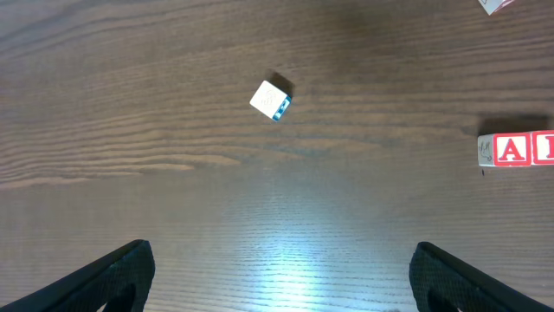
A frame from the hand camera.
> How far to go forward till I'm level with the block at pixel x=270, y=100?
Roughly 0.222 m.
